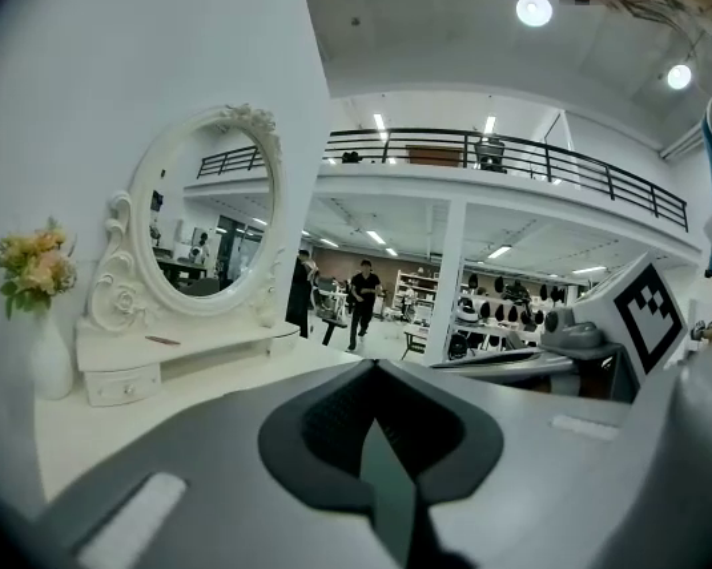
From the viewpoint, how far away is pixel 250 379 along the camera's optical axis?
535 millimetres

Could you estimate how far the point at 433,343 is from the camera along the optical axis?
96.52 inches

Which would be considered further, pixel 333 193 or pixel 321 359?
pixel 333 193

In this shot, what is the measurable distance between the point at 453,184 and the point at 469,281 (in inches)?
58.80

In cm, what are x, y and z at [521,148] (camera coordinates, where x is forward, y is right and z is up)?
(213.6, 258.7, 212.1)

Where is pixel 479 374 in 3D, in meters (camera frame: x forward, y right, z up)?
(0.109, 0.077, -0.059)

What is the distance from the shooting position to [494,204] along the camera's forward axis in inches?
83.01

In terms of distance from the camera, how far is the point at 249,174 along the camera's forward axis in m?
3.311

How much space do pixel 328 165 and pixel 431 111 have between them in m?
2.951

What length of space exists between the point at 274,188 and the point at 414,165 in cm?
241.8

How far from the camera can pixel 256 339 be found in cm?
62.6

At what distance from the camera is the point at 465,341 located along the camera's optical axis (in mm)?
2470

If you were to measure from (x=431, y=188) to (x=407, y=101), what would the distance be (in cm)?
295.9

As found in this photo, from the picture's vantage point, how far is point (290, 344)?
0.773m

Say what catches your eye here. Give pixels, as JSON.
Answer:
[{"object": "pink stick", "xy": [163, 341]}]

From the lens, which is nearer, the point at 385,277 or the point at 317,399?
the point at 317,399

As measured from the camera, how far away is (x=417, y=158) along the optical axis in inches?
104.28

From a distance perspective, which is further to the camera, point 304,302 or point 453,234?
point 453,234
